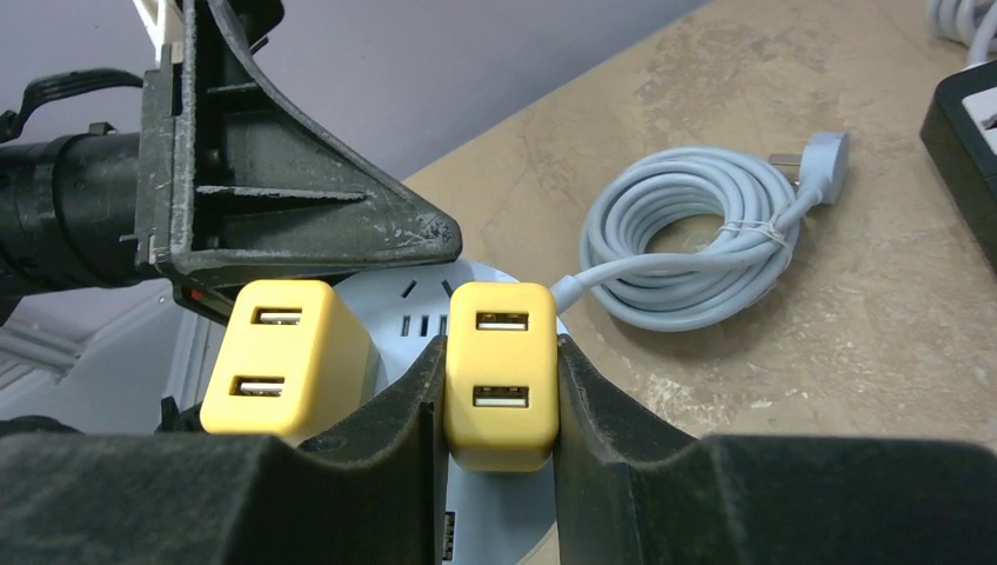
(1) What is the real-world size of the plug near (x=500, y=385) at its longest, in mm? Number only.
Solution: 44
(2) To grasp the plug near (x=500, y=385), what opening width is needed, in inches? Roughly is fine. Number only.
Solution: 1
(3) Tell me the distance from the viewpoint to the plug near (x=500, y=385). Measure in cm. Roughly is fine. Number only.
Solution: 11
